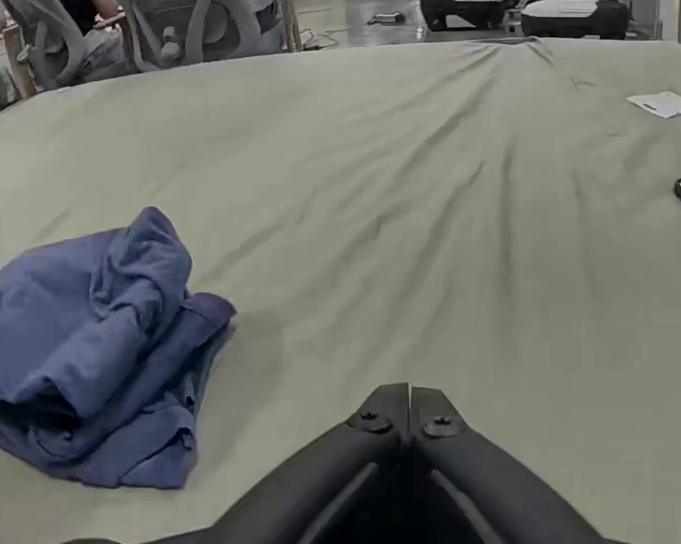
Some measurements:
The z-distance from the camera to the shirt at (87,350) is 9 in.
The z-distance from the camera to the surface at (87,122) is 33 in.
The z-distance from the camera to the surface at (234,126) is 26 in.
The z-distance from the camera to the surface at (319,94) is 28 in.
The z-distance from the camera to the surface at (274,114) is 26 in.
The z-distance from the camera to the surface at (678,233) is 12 in.
